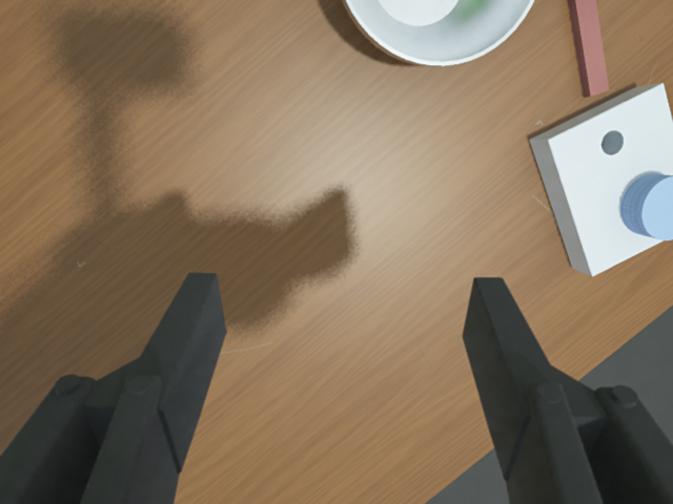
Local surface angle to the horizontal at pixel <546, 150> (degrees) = 89°
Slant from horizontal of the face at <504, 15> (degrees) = 66°
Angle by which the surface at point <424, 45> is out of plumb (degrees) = 48°
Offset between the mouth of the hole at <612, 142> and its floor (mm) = 15 millimeters
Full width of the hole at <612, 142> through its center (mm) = 13 millimeters
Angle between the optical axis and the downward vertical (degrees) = 16°
